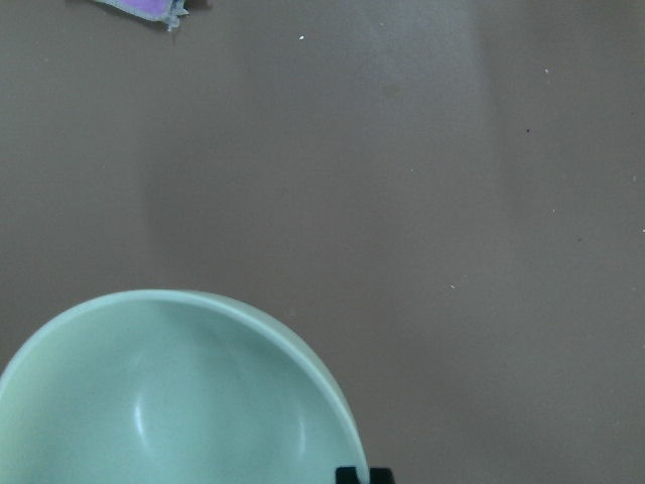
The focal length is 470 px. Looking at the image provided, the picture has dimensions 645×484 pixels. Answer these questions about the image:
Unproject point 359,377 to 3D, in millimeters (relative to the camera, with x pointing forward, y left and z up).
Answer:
(358, -27, -105)

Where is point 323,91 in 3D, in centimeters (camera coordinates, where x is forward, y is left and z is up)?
(35.9, 0.1, 11.5)

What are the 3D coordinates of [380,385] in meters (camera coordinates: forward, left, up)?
(0.356, -0.043, -0.111)

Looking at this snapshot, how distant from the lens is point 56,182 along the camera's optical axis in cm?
39.9

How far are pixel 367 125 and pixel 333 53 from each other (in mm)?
62

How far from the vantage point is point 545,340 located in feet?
1.10

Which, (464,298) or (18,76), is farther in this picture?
(18,76)

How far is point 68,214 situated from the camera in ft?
1.31

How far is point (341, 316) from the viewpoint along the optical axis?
360mm

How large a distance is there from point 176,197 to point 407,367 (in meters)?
0.23

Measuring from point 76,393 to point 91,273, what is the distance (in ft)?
0.73

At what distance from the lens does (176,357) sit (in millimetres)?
207

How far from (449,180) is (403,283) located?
0.08 meters

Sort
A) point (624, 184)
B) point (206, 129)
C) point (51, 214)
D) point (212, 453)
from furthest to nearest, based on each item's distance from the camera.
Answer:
point (51, 214)
point (206, 129)
point (624, 184)
point (212, 453)

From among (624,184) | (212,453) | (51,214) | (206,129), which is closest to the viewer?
(212,453)

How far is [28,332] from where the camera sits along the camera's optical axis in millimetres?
407

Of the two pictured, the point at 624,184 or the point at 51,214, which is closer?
the point at 624,184

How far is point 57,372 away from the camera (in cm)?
19.1

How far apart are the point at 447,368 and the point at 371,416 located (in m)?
0.07

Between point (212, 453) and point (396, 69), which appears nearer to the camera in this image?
point (212, 453)

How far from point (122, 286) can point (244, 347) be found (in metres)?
0.23

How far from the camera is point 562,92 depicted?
1.083 feet

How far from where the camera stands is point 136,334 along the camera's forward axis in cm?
20.2
